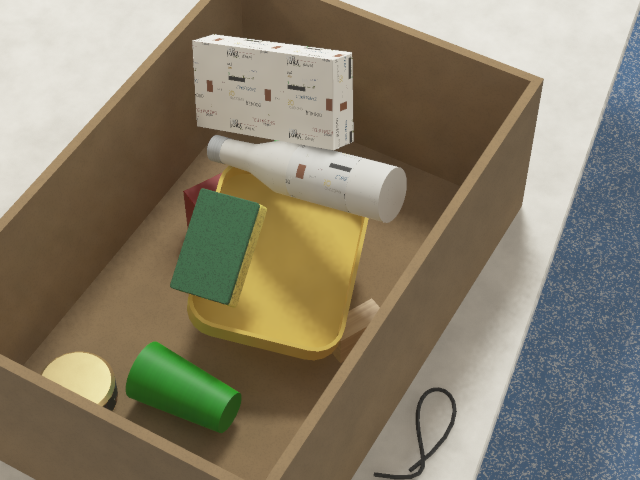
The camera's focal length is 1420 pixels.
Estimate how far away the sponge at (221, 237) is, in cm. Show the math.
Physical size ≈ 11.1 cm
Opposite edges: (202, 297), (234, 197)
Size in the image = sqrt((234 - 202)^2 + (297 - 197)^2) = 105 px
Depth = focal length * physical size / size in the image = 1420 * 11.1 / 105 = 150.1 cm
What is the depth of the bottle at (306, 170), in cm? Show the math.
Physical size ≈ 5.7 cm
Opposite edges: (299, 198), (312, 147)
Size in the image = sqrt((312 - 299)^2 + (198 - 147)^2) = 53 px
Depth = focal length * physical size / size in the image = 1420 * 5.7 / 53 = 152.7 cm
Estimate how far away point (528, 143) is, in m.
1.63
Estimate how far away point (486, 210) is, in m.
1.58
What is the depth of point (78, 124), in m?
1.83
